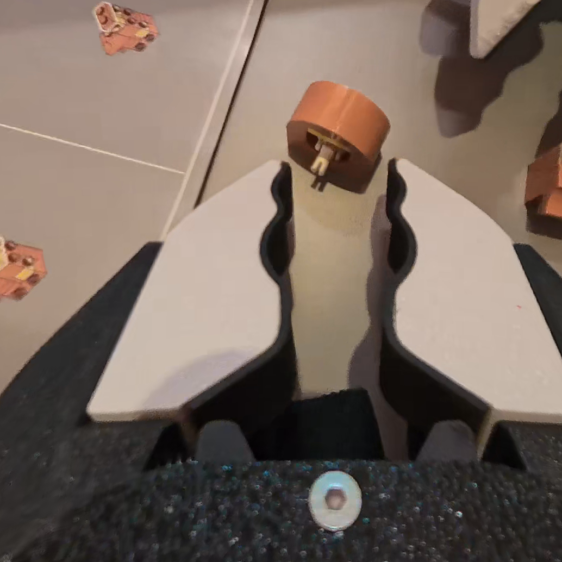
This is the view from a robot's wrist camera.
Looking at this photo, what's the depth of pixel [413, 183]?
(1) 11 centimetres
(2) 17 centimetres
(1)
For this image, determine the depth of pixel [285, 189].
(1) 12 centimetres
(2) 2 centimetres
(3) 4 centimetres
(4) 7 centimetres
(1)
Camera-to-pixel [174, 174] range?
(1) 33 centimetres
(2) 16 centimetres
(2)
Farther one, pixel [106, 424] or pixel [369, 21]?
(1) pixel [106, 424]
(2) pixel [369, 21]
(2)
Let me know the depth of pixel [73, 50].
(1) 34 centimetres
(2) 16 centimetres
(2)
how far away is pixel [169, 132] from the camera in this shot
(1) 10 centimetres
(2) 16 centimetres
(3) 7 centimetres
(2)
